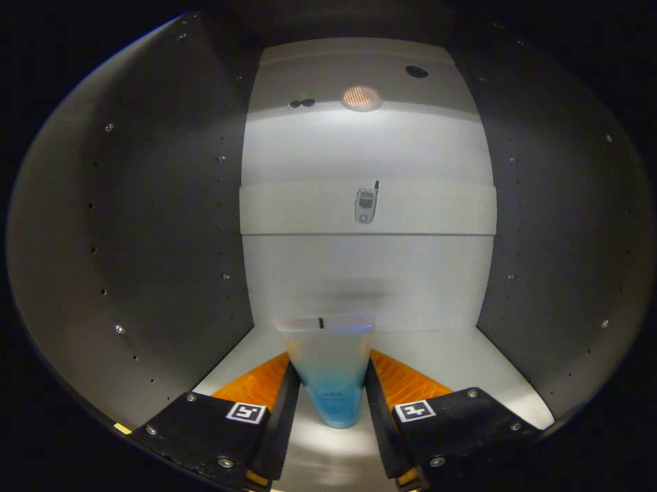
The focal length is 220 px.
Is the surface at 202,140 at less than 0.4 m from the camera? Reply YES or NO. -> YES
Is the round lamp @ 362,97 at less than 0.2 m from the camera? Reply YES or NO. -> NO
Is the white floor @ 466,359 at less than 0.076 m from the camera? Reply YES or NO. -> NO
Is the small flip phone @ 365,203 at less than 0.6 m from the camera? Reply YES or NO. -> YES
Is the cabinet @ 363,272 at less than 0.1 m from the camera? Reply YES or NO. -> NO
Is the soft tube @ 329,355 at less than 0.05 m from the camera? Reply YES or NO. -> NO
